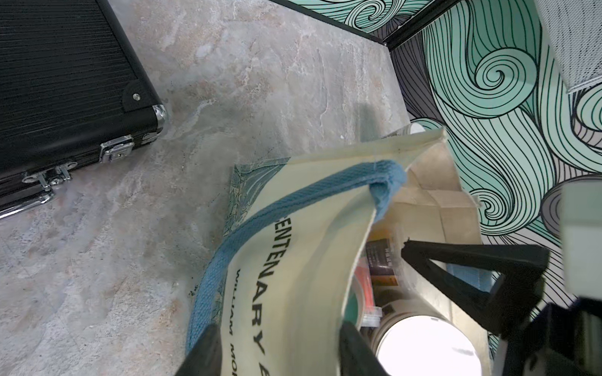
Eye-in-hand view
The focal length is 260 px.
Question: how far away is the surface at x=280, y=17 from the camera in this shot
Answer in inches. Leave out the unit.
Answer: 18.8

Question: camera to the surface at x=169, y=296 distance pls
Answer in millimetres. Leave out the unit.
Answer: 256

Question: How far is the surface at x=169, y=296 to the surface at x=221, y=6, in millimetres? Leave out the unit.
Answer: 401

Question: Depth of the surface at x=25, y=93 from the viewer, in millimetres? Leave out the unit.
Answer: 171

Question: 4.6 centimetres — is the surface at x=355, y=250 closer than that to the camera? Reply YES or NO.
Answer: NO.

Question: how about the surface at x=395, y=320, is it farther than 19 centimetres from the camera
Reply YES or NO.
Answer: YES.

